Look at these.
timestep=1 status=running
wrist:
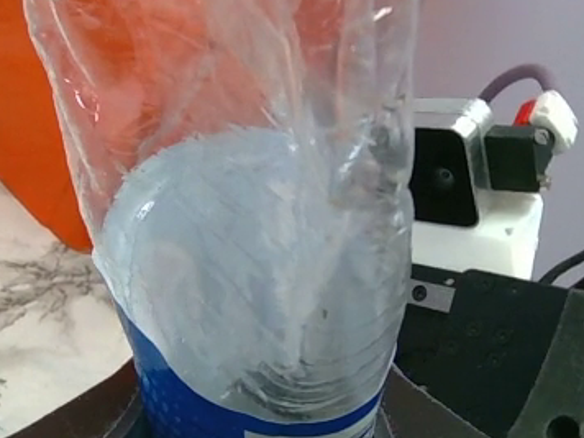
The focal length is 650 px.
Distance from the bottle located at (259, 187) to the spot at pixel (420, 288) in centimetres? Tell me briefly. Around 16.0 centimetres, point to point.
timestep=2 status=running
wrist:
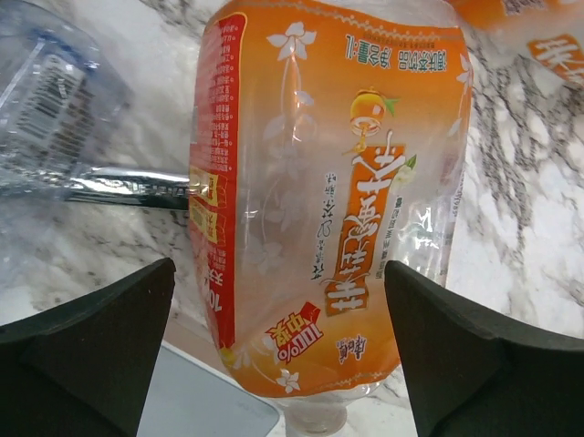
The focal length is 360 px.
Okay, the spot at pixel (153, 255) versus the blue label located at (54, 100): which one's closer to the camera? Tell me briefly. The blue label located at (54, 100) is the nearer one.
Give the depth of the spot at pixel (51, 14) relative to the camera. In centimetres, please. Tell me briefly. Roughly 13.4 centimetres.
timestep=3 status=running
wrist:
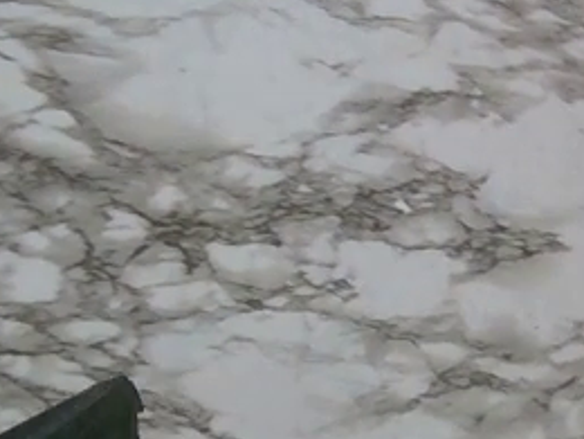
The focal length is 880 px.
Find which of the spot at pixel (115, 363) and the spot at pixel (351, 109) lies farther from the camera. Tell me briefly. That's the spot at pixel (351, 109).
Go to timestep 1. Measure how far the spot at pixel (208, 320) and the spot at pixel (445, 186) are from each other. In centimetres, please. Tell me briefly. ~16.4 centimetres
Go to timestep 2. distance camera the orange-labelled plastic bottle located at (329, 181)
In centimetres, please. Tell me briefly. Maybe 11.8 centimetres.
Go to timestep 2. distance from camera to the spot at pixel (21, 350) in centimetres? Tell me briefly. 6.5 centimetres, roughly.
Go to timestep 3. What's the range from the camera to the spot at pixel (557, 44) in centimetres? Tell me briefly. Approximately 52.2 centimetres.
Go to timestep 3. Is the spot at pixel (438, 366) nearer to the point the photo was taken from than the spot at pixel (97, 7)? yes
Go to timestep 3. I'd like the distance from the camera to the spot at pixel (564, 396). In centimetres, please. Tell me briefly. Approximately 39.9 centimetres.
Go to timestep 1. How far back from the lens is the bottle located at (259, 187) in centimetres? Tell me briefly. The depth is 7.9 centimetres.
